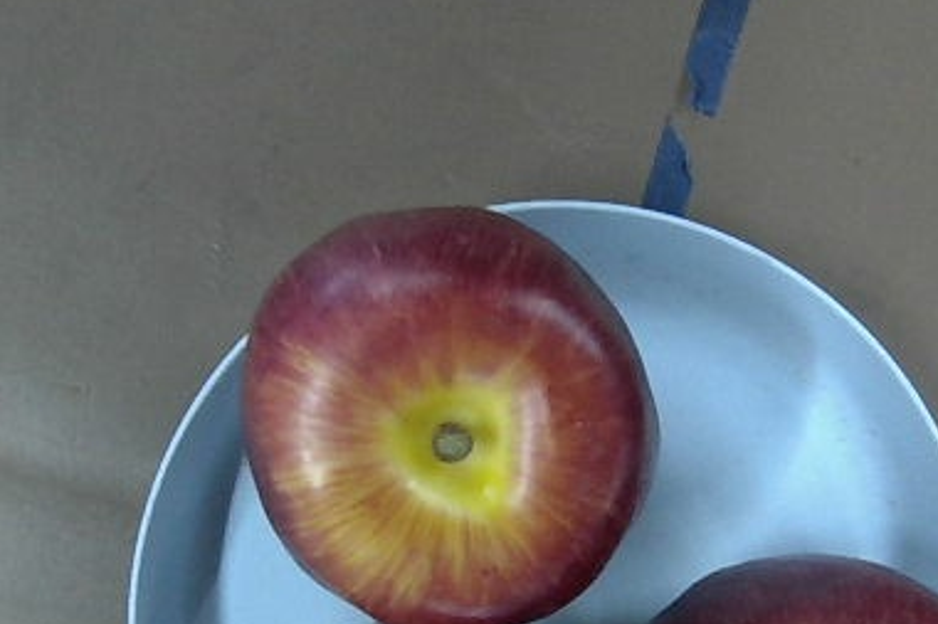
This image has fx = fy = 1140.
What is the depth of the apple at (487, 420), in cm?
19.7
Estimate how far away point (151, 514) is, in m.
0.24
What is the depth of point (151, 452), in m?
0.26
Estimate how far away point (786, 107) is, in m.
0.25
